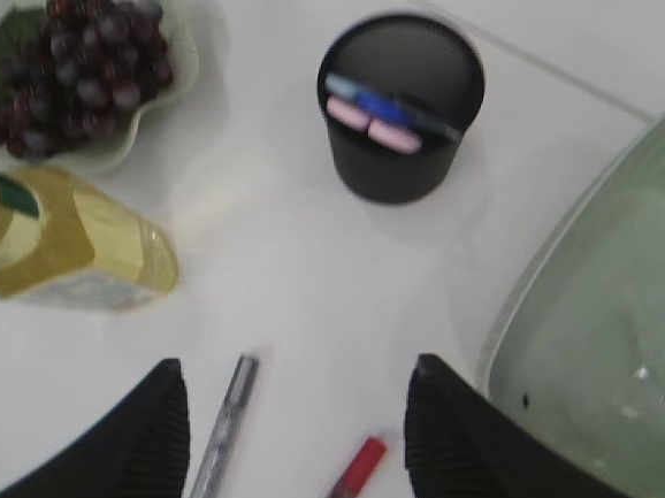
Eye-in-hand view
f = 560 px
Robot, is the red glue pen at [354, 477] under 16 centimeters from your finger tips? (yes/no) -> No.
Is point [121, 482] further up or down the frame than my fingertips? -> Down.
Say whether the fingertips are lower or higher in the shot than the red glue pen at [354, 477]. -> Higher.
